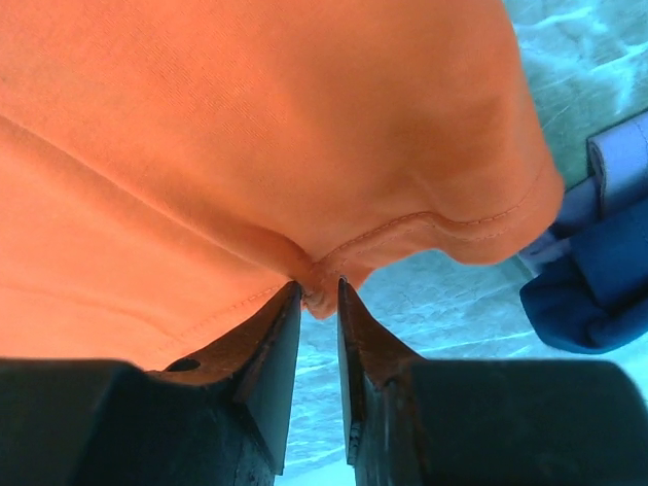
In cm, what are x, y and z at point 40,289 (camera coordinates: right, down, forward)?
(-10.2, 1.7, 14.6)

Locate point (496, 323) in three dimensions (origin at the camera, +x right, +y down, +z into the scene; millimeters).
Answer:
(98, 46, 227)

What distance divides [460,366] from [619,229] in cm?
12.3

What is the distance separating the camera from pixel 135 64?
0.10 m

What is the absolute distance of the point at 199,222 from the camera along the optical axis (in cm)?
13.3

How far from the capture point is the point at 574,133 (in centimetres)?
13.4

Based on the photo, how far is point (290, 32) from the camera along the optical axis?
9.5 centimetres

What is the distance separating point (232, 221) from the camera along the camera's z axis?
0.449 feet

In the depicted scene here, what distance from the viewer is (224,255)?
147 mm

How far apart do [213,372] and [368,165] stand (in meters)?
0.08

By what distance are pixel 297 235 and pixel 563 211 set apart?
0.10 metres

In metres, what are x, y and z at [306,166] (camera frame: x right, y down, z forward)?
(-0.006, -0.024, 0.125)

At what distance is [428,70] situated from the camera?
0.10 m

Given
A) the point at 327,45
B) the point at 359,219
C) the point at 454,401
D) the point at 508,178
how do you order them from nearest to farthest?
the point at 454,401
the point at 327,45
the point at 508,178
the point at 359,219

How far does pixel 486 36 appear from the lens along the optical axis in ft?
0.31

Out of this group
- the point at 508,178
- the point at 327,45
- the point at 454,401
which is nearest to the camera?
the point at 454,401

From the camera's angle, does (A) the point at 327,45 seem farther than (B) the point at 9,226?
No

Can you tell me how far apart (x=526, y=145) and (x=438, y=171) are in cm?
2.6

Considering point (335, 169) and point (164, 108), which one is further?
point (335, 169)

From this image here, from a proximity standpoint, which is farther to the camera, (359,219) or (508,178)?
(359,219)

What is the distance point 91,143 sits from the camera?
10.9 cm

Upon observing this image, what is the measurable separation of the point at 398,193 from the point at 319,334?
9.9 centimetres

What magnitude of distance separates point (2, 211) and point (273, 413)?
0.337 ft
